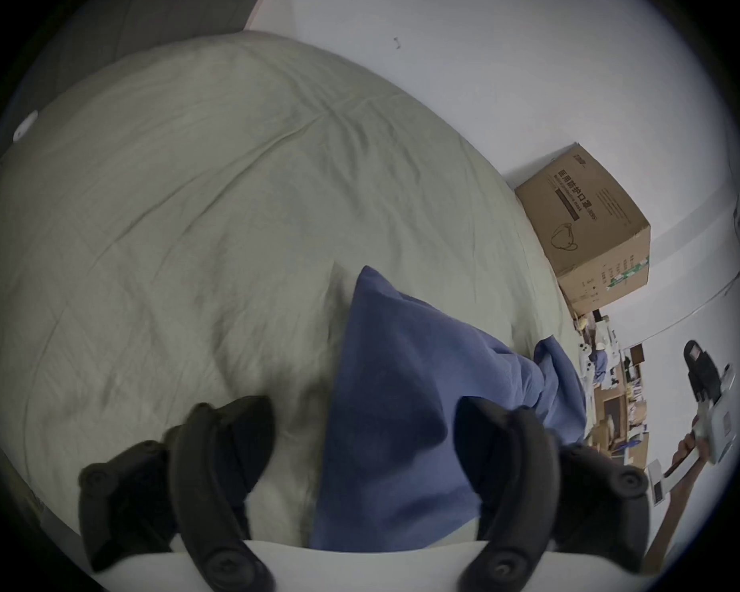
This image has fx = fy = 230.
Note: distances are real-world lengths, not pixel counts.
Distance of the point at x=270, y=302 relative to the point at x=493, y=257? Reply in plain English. A straight line from the point at x=493, y=257 to the point at x=270, y=302 would be 12.3 inches long.
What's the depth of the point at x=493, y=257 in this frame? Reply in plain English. The distance between the lens and the point at x=493, y=257 is 12.1 inches.
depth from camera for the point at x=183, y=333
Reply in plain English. From the lens, the point at x=183, y=333 is about 3.2 inches away.
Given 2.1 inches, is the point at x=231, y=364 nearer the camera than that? No
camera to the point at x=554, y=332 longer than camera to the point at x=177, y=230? Yes
